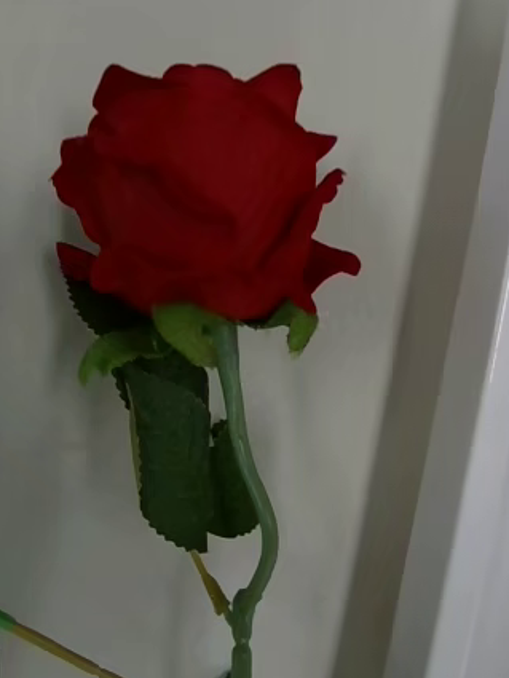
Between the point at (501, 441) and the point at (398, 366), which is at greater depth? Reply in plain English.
I'd go with the point at (398, 366).

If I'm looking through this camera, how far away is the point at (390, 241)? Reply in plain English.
About 215mm.

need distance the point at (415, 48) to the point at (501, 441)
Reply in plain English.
~133mm

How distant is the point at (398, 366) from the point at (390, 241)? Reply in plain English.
Close to 44mm.

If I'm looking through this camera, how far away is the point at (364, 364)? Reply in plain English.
Roughly 219mm from the viewpoint.

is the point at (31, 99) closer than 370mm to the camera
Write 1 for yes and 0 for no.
1

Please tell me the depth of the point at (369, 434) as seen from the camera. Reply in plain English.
222mm.

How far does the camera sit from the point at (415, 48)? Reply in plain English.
The camera is 209mm from the point at (415, 48).

